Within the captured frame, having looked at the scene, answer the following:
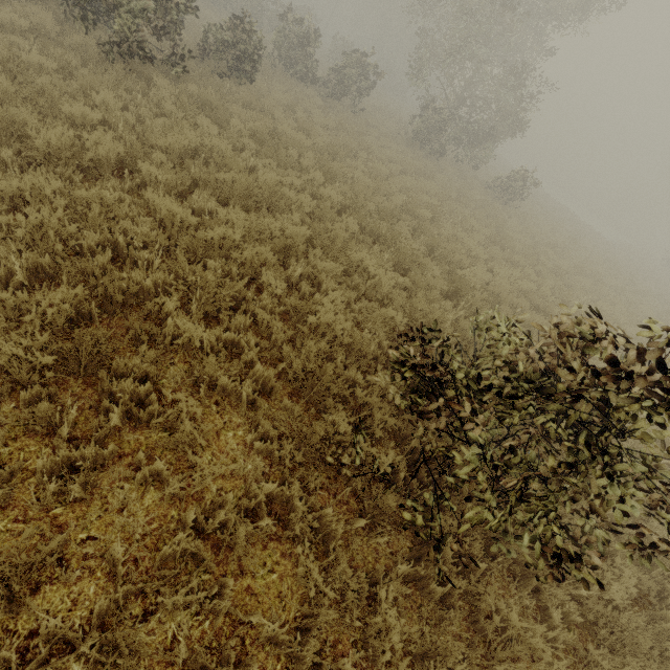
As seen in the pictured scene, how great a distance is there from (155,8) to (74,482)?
1189cm

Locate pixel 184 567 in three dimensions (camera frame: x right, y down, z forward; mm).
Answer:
(-1230, 1907, 2742)

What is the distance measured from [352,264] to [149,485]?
213 inches

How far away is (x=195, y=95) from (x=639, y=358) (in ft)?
36.5

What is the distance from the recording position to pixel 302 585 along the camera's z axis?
2.98m

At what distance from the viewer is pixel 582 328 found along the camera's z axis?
2.53 meters

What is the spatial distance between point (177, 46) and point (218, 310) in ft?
35.7

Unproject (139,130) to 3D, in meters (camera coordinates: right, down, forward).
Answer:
(-4.17, -4.37, 7.15)

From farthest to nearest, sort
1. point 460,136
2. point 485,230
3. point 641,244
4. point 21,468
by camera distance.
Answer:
point 641,244
point 460,136
point 485,230
point 21,468

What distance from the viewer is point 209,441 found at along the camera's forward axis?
3.53 meters

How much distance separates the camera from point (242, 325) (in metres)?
4.28

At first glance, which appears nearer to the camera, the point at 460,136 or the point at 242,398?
the point at 242,398

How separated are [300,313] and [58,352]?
2892 millimetres

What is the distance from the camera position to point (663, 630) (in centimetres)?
411

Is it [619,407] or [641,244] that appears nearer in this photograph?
[619,407]

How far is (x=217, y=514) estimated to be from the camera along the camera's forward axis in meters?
2.88

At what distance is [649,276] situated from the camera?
24.5 meters

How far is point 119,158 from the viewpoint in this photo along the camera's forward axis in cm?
592

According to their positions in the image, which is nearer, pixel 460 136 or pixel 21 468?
pixel 21 468

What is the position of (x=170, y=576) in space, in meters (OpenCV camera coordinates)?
(-1.22, 1.79, 2.48)

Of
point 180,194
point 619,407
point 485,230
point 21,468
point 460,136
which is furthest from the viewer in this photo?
point 460,136

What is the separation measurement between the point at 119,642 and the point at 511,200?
24142 millimetres
